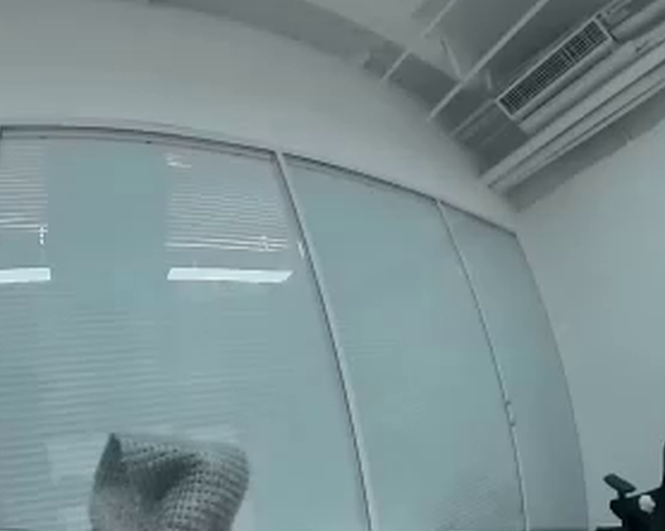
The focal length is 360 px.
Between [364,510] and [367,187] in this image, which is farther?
[367,187]

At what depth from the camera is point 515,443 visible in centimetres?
171.2

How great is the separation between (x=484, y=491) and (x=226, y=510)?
1.73 metres

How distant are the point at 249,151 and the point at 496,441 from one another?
5.399 ft

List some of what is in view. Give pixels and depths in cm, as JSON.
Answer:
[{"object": "grey cloth", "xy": [171, 493], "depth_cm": 8.0}]

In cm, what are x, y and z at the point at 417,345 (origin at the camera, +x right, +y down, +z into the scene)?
(35.1, 30.7, 151.9)

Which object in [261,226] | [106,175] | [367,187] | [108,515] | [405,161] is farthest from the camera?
[405,161]

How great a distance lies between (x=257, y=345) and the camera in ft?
3.40

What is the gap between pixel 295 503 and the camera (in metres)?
0.86

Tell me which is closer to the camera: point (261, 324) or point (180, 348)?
point (180, 348)

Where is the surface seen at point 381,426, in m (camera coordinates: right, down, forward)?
(0.191, 0.527, 1.193)

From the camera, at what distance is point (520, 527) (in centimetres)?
149.6

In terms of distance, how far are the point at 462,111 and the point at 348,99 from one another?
1.19 m

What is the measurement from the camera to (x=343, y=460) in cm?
103.3

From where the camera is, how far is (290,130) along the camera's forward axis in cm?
172.8

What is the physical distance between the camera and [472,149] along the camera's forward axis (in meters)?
3.20

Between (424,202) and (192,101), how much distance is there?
4.260 ft

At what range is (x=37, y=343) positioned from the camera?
2.126 ft
